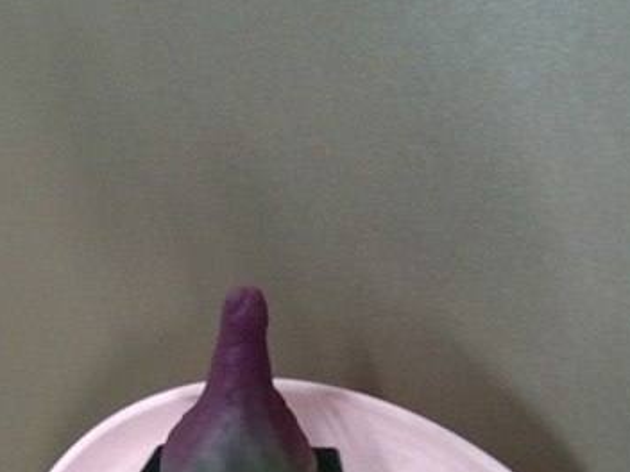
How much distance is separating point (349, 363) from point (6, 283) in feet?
0.42

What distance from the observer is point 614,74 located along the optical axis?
0.17 m

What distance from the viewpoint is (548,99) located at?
7.10 inches

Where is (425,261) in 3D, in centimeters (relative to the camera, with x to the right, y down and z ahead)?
(3.0, 0.7, 19.2)

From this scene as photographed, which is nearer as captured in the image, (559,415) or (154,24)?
(559,415)

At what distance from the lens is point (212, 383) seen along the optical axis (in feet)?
0.47

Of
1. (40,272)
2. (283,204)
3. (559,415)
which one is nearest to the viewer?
(559,415)

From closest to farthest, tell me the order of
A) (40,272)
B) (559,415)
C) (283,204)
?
(559,415), (283,204), (40,272)

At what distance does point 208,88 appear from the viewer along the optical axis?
21.2cm

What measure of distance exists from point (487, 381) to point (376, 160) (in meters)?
0.07

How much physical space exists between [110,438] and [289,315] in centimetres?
6.5

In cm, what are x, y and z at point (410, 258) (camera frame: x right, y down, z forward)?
(2.6, 0.6, 19.3)

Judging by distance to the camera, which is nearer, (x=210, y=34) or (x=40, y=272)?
(x=210, y=34)

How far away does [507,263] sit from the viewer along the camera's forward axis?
0.18 metres

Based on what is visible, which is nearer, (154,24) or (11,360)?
(154,24)

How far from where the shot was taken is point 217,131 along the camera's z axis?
0.21 m

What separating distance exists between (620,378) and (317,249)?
8.6 cm

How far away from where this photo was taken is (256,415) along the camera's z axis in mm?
137

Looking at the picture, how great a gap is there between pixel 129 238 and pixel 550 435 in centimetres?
13.8

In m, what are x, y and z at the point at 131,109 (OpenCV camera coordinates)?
(-0.059, -0.040, 0.221)

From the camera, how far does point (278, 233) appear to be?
0.675ft

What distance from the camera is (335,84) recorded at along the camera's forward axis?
0.20 metres

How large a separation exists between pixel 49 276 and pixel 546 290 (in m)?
0.16
